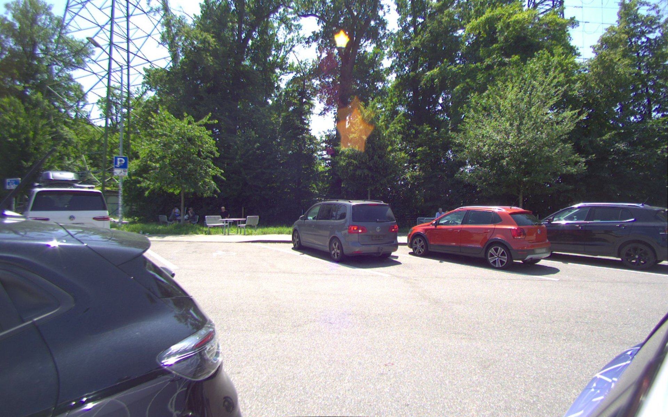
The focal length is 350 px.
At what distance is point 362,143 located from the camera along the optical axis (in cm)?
1820

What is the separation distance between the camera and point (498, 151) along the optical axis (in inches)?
682

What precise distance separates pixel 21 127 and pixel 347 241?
31031 mm

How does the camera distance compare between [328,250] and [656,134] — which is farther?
[656,134]

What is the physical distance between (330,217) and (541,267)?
5.38 meters

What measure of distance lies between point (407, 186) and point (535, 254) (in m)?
18.6

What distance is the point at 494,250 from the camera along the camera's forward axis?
329 inches

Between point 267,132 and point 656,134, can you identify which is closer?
point 656,134

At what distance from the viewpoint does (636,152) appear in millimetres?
18639

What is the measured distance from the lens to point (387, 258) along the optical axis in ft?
31.7

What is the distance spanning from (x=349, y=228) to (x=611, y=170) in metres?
23.7

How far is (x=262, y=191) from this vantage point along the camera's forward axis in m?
26.0

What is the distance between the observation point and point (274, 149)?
28.2 metres

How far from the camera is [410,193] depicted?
2468 centimetres

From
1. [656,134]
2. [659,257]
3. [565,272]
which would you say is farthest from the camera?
[656,134]

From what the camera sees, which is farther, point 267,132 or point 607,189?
point 267,132

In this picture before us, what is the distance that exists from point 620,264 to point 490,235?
11.7 ft

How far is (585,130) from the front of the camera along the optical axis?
71.1 feet

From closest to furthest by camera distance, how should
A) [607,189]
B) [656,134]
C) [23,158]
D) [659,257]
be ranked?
[659,257], [607,189], [656,134], [23,158]

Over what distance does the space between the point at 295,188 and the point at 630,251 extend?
74.6 ft

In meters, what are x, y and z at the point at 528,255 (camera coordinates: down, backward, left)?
(1.11, -7.90, -4.55)

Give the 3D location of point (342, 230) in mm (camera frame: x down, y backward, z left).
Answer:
(646, -8998, -345)

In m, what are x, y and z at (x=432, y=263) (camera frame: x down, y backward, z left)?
(1.46, -8.92, -2.67)
